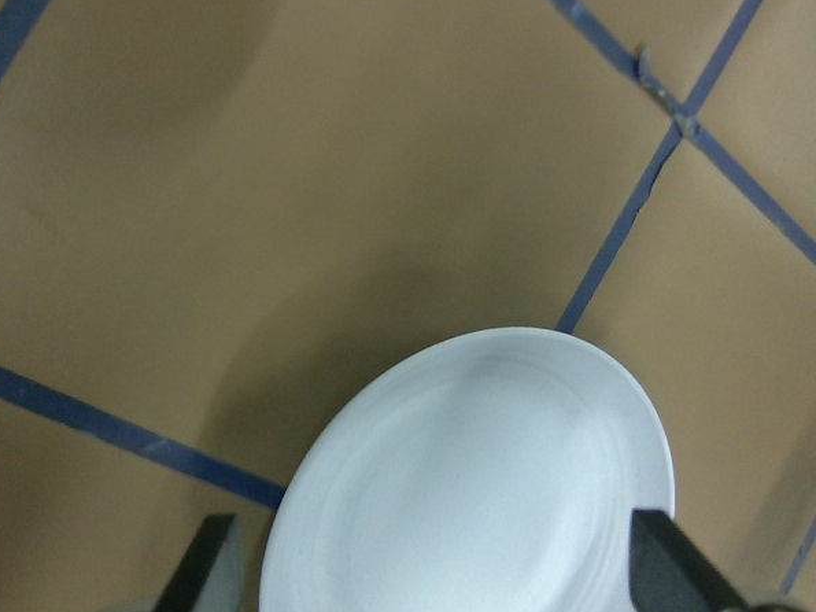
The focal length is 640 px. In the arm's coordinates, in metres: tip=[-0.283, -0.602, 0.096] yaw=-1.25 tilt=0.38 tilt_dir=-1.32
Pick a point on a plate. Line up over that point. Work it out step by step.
Plate: at (466, 494)
Spot straight below the gripper: (329, 421)
Offset right in the picture ≈ 0.071 m
Offset up in the picture ≈ -0.051 m
Picture right, in the arm's axes = (cos(yaw), sin(yaw)) = (cos(-1.25), sin(-1.25)) = (0.315, -0.949)
Picture up, in the arm's axes = (-sin(yaw), cos(yaw)) = (0.949, 0.315)
Move = offset right * picture right + offset up * picture up = 0.071 * (0.315, -0.949) + (-0.051) * (0.949, 0.315) = (-0.026, -0.083) m
New position = tip + move = (-0.283, -0.602) + (-0.026, -0.083) = (-0.309, -0.685) m
Distance to move = sqrt((-0.026)^2 + (-0.083)^2) = 0.087 m
Lined up before moving (within 0.02 m)? 0.087 >= 0.02, so no
